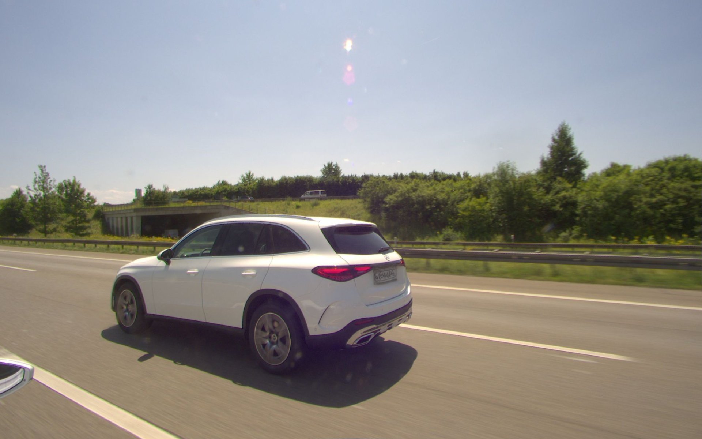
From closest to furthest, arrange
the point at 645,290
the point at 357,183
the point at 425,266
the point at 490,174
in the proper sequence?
the point at 425,266, the point at 645,290, the point at 490,174, the point at 357,183

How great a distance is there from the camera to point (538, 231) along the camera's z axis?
31.1 meters

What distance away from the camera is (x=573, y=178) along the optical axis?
103ft

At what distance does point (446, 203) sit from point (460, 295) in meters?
35.0

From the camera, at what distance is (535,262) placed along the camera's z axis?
36.0ft

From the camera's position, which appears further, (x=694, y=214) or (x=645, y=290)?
(x=694, y=214)

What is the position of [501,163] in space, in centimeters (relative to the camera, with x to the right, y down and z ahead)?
(1316, -528, 3144)

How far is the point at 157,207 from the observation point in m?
62.9

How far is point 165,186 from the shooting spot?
67.5 metres

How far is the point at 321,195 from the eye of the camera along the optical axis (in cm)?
6131

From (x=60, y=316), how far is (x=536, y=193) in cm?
3189

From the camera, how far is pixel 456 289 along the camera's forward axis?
902cm

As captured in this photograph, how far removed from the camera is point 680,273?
31.6 ft

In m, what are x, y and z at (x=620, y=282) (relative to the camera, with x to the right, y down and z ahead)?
(7.18, 1.46, 9.59)

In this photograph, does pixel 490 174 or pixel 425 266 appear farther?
pixel 490 174

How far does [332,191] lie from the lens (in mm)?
70417

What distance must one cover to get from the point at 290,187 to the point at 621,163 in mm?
57687

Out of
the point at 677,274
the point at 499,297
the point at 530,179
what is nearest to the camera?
the point at 499,297

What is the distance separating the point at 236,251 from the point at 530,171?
114ft

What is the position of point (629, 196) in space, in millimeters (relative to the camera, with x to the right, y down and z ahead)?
(20648, -2108, 26692)

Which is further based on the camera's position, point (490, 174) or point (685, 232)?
point (490, 174)

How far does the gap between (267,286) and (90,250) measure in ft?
91.6

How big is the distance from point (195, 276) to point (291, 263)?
1.49 metres
